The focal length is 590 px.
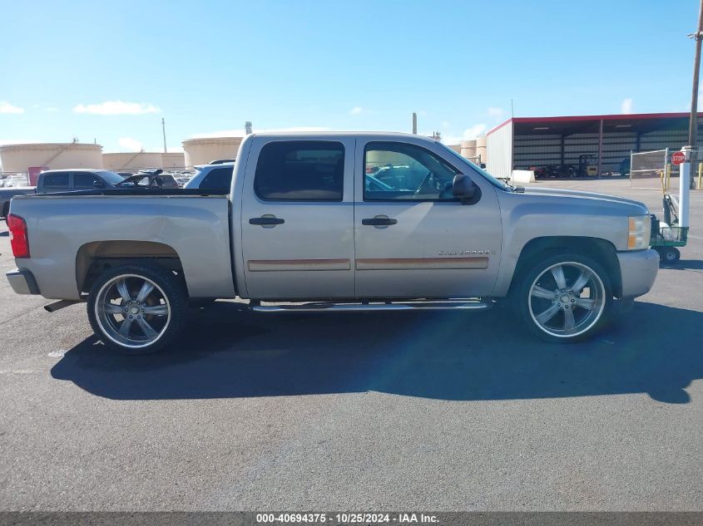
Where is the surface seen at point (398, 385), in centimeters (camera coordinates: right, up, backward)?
(37, -97, -473)

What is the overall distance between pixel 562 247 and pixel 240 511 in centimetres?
393

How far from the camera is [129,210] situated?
529cm

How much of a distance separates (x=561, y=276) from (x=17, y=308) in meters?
6.57

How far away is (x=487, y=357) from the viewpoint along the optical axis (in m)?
5.30

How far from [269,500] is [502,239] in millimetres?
3210

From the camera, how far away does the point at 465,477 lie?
11.1 ft

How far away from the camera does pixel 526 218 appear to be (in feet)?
17.6

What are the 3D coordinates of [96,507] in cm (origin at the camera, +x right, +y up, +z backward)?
(-135, -129, -314)

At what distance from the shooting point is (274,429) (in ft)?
13.2

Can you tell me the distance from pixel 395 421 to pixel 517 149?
54.9 m

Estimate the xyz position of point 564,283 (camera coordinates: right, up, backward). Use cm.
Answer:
(200, -20, -559)

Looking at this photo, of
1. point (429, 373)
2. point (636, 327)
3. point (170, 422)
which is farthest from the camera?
point (636, 327)

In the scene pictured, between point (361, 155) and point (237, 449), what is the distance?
2.86 meters

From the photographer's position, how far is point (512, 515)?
3.03 metres

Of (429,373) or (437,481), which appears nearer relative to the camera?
(437,481)

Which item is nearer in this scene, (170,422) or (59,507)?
(59,507)

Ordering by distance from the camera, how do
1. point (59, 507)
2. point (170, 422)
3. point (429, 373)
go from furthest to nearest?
point (429, 373)
point (170, 422)
point (59, 507)

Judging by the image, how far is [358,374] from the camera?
16.3 ft

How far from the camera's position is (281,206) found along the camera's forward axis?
17.4 feet

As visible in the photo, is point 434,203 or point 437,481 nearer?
point 437,481

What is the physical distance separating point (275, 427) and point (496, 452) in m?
1.45

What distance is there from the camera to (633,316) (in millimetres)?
6539
